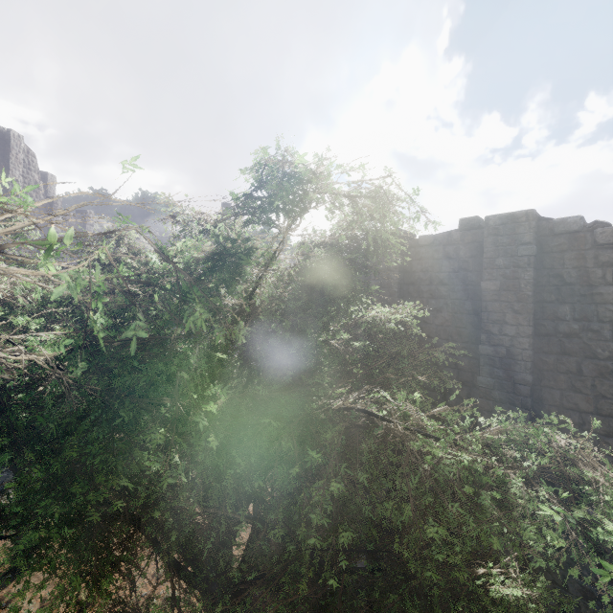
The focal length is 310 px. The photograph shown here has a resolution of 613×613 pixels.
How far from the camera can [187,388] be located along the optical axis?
211cm

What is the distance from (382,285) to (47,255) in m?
11.7

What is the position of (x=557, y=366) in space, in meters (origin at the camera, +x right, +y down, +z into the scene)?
(6.93, 1.65, 8.45)

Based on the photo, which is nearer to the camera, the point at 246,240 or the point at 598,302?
the point at 246,240

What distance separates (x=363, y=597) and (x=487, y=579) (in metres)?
1.45

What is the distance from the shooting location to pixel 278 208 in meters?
3.17

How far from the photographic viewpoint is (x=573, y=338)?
8.23 m

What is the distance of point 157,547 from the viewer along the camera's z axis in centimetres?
476

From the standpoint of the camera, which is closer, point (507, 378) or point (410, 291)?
point (507, 378)

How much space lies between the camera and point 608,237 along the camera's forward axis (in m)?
7.79

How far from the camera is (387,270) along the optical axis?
12180 mm

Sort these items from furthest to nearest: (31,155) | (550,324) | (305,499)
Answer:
(31,155) → (550,324) → (305,499)

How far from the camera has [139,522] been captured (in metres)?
4.80

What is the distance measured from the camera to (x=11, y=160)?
27375 millimetres

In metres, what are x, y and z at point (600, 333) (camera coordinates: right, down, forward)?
(7.52, 0.70, 7.86)

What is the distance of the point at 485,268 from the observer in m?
9.54

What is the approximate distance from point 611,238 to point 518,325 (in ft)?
9.78

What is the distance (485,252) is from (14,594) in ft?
38.7

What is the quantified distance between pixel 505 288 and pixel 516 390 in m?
2.95

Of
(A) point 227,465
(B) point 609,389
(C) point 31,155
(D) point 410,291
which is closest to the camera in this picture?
(A) point 227,465

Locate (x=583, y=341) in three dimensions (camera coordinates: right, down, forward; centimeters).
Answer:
(731, 92, 808)

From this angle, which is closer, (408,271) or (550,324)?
(550,324)

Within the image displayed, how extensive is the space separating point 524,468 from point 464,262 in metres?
8.56
